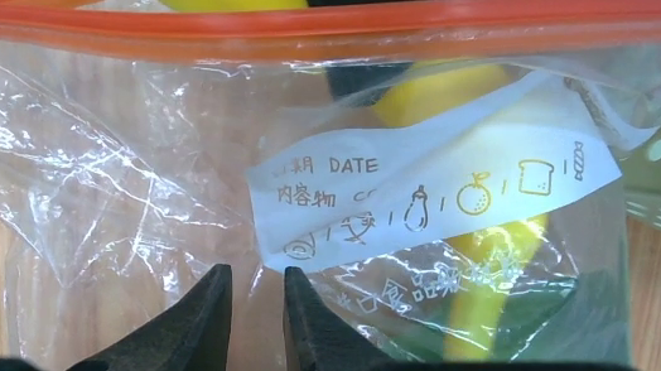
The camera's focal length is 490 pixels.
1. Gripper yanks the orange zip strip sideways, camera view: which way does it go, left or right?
left
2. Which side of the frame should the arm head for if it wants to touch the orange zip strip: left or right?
right
